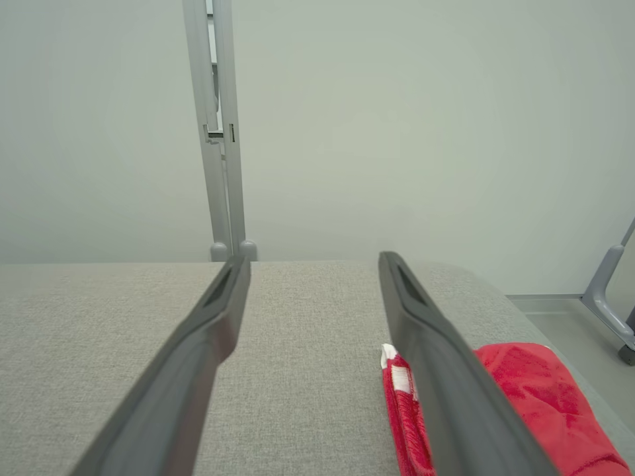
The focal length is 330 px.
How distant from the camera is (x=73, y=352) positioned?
0.937ft

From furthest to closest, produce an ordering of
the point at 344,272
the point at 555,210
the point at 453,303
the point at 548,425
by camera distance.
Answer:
the point at 555,210 > the point at 344,272 > the point at 453,303 > the point at 548,425

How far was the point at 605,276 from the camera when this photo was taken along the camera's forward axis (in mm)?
879

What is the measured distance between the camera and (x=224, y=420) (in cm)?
24.5

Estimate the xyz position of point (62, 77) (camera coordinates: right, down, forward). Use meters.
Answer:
(-0.465, -0.295, 0.555)

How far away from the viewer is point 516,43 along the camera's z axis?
2.015ft

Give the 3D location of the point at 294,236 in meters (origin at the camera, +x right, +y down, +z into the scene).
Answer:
(-0.056, -0.003, 0.768)

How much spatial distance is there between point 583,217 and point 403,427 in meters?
0.85

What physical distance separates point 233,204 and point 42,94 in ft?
1.34

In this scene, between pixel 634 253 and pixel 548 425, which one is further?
pixel 634 253

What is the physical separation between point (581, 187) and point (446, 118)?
388 mm

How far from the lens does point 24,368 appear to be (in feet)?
0.87

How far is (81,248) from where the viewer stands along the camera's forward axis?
71.5cm

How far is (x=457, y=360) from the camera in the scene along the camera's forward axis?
0.234ft

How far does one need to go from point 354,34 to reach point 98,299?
587 mm

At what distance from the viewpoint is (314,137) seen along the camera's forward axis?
663 millimetres

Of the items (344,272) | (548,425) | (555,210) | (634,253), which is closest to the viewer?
(548,425)

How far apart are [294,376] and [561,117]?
0.76m

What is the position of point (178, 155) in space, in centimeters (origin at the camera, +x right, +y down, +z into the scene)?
(-28.2, -16.7, 64.5)

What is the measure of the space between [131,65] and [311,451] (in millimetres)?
660

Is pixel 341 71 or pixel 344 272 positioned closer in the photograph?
pixel 344 272

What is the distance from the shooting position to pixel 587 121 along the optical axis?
2.273 feet

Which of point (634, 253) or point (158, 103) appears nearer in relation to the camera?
point (158, 103)
